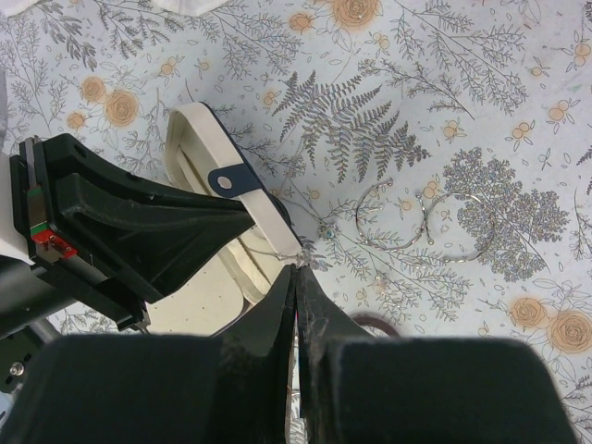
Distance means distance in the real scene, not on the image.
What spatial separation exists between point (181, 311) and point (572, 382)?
364mm

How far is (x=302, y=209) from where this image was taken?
1.179ft

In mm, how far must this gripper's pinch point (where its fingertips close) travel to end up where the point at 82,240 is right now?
100

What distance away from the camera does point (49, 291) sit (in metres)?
0.180

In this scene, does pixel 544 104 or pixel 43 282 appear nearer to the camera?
pixel 43 282

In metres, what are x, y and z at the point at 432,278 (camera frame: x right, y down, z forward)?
(0.126, 0.050, 0.342)

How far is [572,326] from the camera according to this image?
32.5 centimetres

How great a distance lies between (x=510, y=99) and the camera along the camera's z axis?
332mm

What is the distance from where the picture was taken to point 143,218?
0.613 ft

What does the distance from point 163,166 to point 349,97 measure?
20.4 cm

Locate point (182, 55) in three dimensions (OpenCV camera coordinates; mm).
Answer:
(-122, -179, 377)

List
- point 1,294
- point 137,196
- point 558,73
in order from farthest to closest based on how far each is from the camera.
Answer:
point 558,73 → point 137,196 → point 1,294

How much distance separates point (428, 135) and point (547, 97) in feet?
0.360

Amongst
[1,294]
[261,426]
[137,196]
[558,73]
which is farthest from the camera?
[558,73]

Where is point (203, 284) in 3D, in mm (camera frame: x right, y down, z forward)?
(-89, 54, 337)

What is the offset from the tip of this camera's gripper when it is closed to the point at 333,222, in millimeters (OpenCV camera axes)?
(34, -22, 206)

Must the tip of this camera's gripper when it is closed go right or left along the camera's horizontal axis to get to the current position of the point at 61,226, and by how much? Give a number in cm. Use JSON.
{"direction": "left", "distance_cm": 10.1}

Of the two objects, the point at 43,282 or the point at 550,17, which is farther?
the point at 550,17

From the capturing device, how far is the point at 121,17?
387 mm

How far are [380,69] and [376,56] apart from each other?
1.4 centimetres

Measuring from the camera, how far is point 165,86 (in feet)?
1.246

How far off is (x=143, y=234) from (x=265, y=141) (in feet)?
0.646

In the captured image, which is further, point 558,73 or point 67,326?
point 67,326

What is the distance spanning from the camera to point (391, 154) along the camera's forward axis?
347 mm

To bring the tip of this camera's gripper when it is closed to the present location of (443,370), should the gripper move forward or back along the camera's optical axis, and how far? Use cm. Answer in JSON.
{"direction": "back", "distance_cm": 11.7}

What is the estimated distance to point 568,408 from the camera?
32.6 centimetres

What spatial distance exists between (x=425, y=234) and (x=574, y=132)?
160 millimetres
